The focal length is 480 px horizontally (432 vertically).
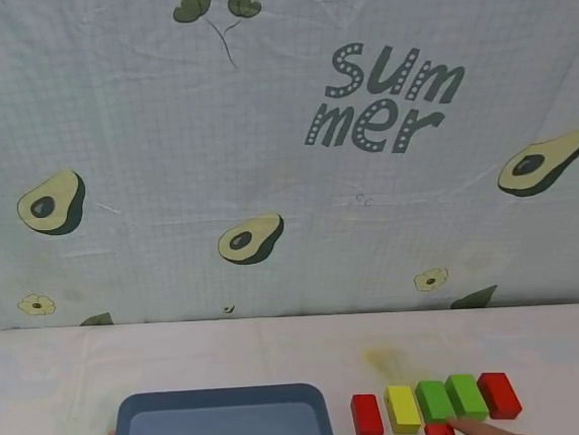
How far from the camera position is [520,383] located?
68.7cm

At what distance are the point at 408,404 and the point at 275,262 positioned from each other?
27.5 cm

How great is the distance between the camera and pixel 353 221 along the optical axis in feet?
2.279

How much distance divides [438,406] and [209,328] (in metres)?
0.349

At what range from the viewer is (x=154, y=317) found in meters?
0.745

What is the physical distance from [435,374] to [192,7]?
579 mm

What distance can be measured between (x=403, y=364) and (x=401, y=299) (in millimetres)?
143

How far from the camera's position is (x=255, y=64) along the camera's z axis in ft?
1.778

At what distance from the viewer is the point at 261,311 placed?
0.776m

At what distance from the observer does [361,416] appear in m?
0.616

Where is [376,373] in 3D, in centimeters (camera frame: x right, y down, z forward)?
(12.0, 23.9, 67.8)

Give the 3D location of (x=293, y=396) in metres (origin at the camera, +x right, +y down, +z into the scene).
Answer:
(0.007, 0.268, 0.640)

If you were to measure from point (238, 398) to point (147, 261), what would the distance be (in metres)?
0.248

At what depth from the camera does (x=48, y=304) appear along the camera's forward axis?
26.89 inches

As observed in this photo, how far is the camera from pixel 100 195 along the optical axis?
23.18 inches

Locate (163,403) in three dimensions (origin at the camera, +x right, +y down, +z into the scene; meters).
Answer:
(-0.167, 0.277, 0.608)

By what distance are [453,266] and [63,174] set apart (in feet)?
1.902

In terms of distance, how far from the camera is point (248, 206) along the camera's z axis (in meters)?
0.654
